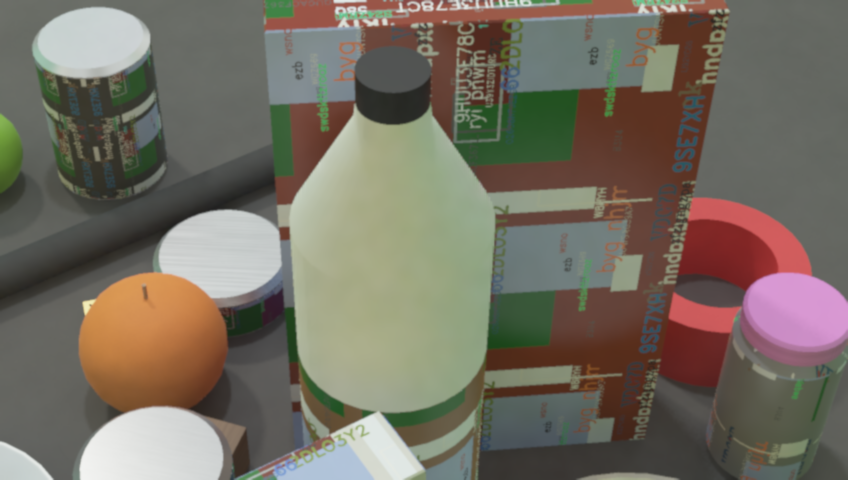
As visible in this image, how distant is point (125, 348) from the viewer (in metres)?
0.77

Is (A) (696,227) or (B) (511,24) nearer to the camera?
(B) (511,24)

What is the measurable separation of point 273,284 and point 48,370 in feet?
0.47

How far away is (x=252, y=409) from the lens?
828mm

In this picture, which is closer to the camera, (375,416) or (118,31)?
(375,416)

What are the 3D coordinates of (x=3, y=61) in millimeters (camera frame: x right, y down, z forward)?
(-315, -134, 1065)

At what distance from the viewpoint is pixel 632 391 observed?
2.576 feet

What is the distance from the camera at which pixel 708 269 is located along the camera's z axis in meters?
0.91

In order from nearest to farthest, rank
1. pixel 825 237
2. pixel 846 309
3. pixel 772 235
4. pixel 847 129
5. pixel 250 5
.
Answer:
pixel 846 309
pixel 772 235
pixel 825 237
pixel 847 129
pixel 250 5

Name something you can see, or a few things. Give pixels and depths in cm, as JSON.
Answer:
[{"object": "can", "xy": [229, 265], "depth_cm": 86.4}]

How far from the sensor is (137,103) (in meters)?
0.91

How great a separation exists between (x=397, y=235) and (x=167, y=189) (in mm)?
391

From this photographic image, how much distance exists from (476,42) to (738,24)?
560 millimetres

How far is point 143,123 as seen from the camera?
0.92 metres

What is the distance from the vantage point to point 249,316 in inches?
33.68

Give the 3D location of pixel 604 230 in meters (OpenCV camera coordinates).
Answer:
(0.088, -0.005, 0.696)

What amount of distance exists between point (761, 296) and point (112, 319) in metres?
0.35

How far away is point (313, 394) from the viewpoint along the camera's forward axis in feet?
2.13
